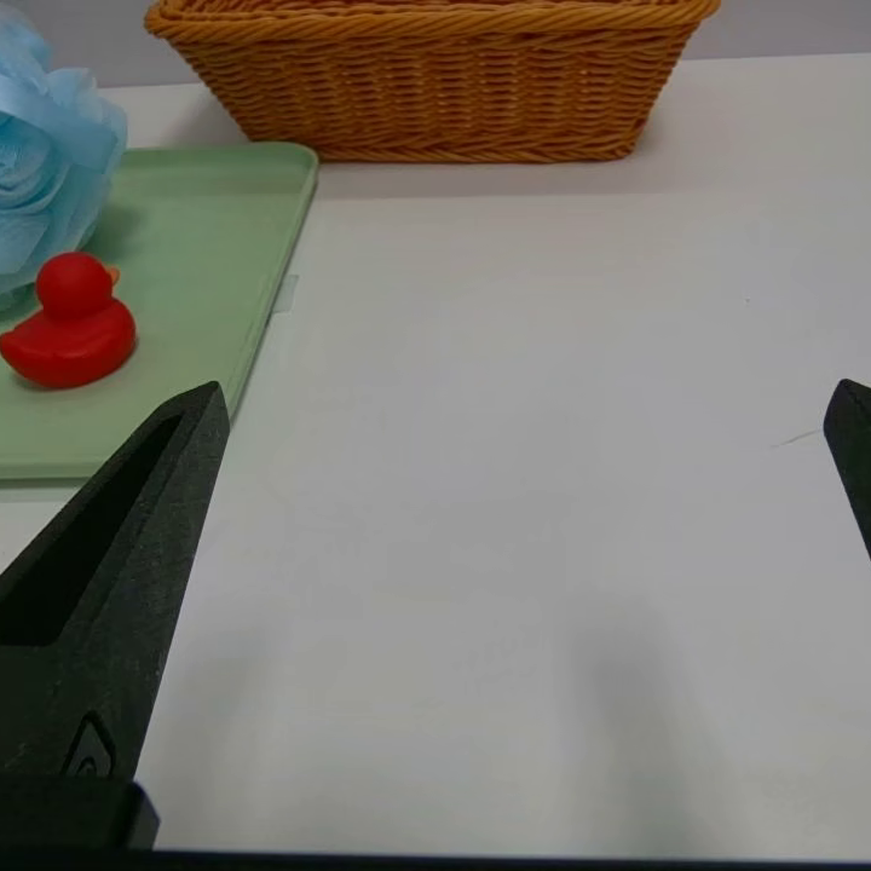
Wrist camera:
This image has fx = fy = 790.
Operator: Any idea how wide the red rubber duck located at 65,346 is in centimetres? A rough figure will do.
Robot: 4 centimetres
